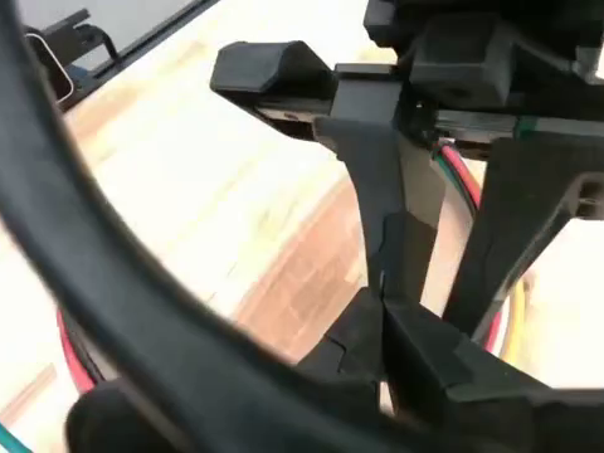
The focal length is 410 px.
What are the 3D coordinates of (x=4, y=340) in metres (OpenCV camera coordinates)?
(-0.145, 0.056, 0.212)

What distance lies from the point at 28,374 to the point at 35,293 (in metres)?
0.04

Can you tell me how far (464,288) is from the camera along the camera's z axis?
0.361 ft

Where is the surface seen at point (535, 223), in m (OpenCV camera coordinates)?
(0.060, -0.001, 0.100)

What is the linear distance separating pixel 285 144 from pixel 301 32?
12.5 centimetres

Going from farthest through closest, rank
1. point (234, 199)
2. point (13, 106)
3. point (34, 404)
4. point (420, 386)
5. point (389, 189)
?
point (234, 199), point (34, 404), point (389, 189), point (420, 386), point (13, 106)

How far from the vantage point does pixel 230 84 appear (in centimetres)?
14.3

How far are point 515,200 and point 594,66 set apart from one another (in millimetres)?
42

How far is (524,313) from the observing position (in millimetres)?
197

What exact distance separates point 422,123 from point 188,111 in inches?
8.29

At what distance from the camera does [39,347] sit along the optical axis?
20.9 centimetres

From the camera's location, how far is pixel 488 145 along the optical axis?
0.12 m

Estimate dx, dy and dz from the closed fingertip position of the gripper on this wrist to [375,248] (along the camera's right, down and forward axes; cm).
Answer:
(0.3, -1.2, 1.9)

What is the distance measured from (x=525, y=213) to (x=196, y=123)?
0.23 meters

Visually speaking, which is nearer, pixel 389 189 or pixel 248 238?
pixel 389 189

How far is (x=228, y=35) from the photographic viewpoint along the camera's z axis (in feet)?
1.11

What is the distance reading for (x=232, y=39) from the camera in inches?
13.19

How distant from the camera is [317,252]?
22.5 cm

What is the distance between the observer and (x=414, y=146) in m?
0.12

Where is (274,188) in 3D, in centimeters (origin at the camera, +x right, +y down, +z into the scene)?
(-1.6, -2.3, 25.1)

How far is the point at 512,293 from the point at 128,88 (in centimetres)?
29.2

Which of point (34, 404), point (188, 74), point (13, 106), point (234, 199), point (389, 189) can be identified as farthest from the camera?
point (188, 74)

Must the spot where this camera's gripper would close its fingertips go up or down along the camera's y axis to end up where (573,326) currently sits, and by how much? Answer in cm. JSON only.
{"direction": "down", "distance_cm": 3.1}

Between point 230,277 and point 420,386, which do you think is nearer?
point 420,386

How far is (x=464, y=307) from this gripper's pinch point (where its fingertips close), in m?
0.03

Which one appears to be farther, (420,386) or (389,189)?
(389,189)

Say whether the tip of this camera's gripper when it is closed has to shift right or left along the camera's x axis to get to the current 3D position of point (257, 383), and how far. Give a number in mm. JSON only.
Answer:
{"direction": "left", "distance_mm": 25}
